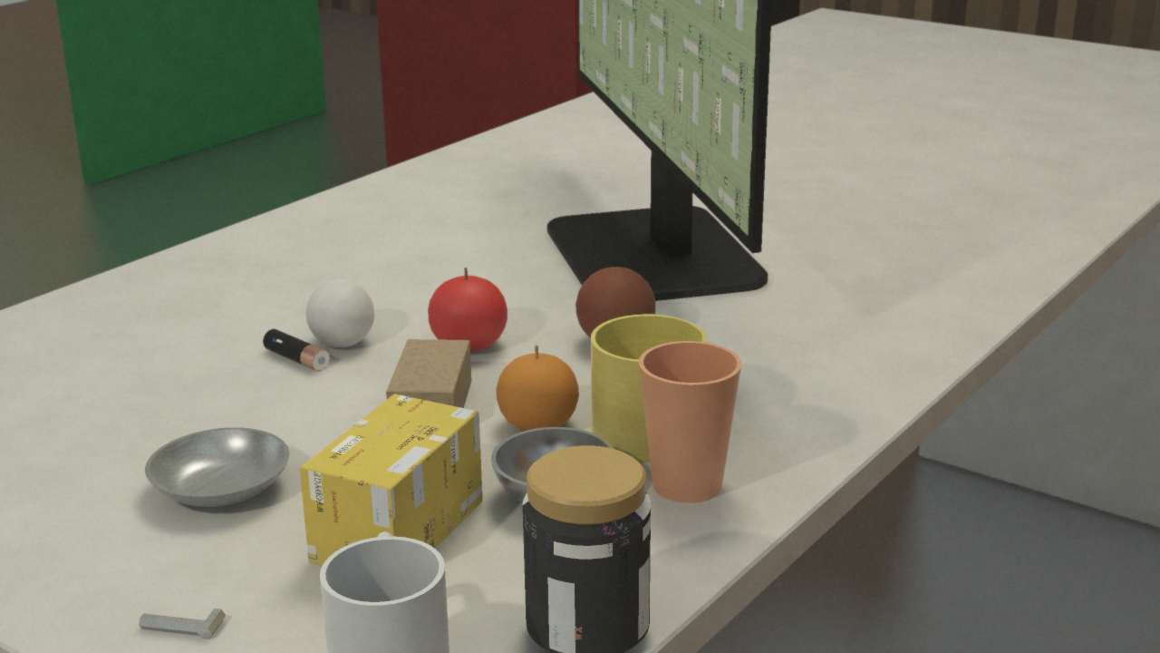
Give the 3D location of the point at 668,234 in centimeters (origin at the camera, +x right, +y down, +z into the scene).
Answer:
(8.3, -8.7, 138.9)

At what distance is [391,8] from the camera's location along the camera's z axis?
2753 mm

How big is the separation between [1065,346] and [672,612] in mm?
1382

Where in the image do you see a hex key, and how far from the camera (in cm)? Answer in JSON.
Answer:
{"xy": [183, 624], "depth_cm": 86.5}

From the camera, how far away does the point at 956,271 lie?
138.0 cm

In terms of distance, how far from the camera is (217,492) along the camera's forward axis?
101.1 cm

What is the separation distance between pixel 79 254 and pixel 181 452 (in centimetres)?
227.7

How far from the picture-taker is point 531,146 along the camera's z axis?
1759 mm

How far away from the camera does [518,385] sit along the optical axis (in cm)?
106.6

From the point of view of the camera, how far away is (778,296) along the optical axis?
1330 millimetres

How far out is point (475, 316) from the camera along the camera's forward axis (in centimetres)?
119.2

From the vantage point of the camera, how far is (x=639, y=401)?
3.389 ft

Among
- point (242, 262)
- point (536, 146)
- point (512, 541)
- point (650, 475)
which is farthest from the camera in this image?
point (536, 146)

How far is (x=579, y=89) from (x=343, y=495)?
1.748 m

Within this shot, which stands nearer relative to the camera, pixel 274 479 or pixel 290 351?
pixel 274 479

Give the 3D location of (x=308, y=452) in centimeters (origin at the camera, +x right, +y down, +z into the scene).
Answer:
(-19.7, 9.1, 107.1)

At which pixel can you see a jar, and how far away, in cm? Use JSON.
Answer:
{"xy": [586, 550], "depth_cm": 80.4}

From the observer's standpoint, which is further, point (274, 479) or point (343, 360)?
point (343, 360)

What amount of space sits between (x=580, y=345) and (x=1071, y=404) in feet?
3.743
